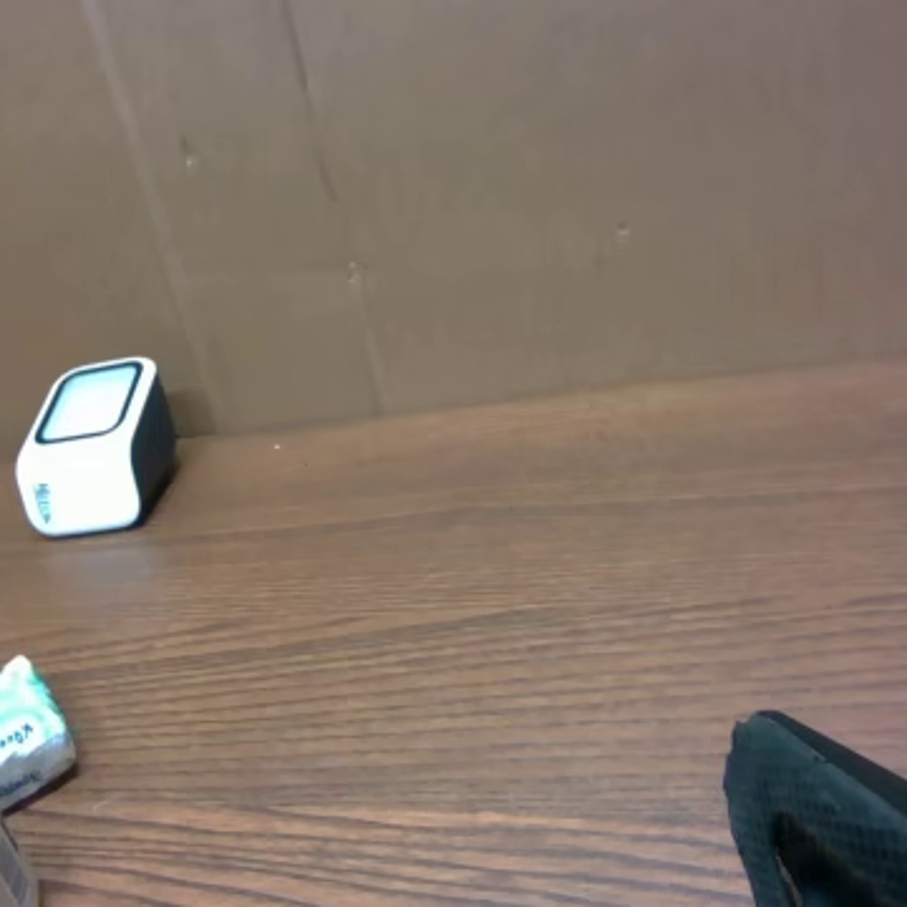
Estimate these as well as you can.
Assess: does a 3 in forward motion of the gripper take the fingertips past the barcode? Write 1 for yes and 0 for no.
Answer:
0
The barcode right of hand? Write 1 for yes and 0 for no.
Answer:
0
